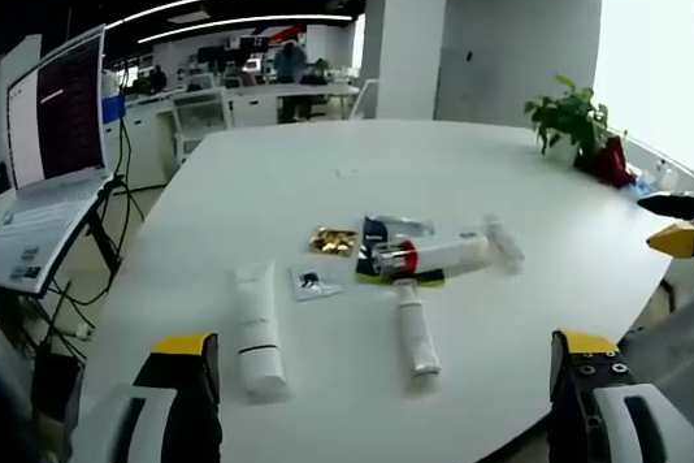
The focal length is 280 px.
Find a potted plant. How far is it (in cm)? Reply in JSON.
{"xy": [571, 125], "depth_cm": 80.2}
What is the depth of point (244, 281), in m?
0.313
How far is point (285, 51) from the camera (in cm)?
362.9
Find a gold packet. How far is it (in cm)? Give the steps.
Location: (334, 242)
Opposite edges: (311, 238), (354, 244)
Size in the image = √((354 − 311)² + (244 − 238)²) = 43 px
Physical size ≈ 6.6 cm
Distance = focal length × physical size / size in the image = 280 × 6.6 / 43 = 43.0 cm
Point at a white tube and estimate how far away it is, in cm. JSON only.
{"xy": [263, 370], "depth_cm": 19.4}
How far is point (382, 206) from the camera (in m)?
0.517
